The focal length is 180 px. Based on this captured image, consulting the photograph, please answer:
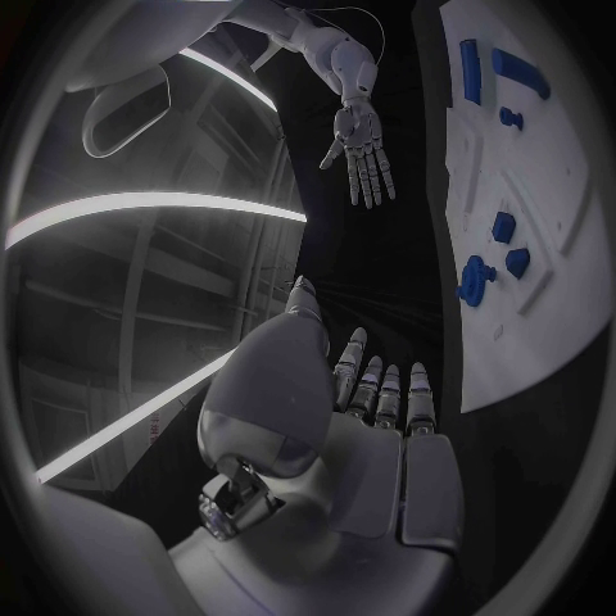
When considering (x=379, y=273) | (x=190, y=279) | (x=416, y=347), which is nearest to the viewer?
(x=416, y=347)

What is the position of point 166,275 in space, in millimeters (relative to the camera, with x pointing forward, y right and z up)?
(1681, -1744, 326)

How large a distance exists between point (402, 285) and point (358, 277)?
36.4 cm

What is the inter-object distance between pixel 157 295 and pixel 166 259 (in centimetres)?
38.3

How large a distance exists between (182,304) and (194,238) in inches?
29.47

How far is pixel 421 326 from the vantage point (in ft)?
3.155

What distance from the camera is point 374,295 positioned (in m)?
1.247

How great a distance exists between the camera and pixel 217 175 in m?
2.184

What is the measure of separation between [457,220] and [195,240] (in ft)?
8.763

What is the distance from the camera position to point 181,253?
191.1 cm

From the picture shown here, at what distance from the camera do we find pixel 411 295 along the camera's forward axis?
1.082 metres

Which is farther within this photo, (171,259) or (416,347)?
(171,259)

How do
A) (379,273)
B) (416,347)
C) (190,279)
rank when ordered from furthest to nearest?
(190,279)
(379,273)
(416,347)

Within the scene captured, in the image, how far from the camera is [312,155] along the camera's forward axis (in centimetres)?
130.1

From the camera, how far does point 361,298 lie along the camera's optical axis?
1300mm

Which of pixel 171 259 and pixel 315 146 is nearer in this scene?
pixel 315 146

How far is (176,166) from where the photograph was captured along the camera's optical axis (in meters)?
1.630

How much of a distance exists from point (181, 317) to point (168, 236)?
869 mm

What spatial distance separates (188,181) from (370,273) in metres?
2.517

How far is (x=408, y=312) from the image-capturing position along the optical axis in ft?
3.439

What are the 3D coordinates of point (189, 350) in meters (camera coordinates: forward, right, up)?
(2.143, -1.744, -0.487)

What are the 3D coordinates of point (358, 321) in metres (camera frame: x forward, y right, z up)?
(1.227, 0.347, -0.073)
